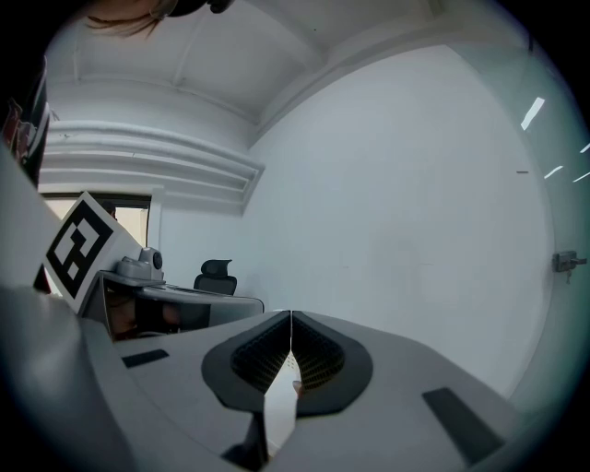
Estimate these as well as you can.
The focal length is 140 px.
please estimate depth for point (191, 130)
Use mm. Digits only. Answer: 1184
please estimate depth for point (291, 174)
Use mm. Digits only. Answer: 1113
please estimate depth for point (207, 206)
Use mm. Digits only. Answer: 1404
